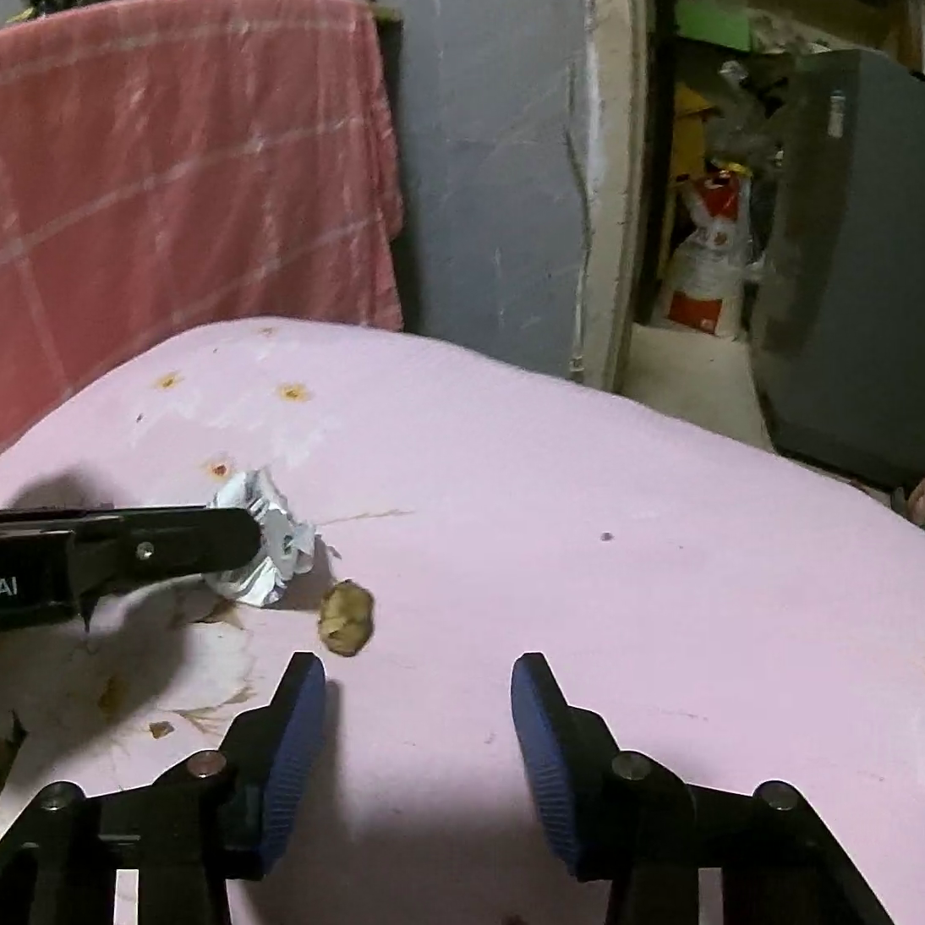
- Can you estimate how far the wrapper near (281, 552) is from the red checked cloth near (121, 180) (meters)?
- 0.278 meters.
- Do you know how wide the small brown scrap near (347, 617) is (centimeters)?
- 1.5 centimeters.
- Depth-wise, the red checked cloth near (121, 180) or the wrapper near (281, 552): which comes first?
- The wrapper.
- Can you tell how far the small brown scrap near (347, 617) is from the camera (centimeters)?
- 14.4 centimeters.
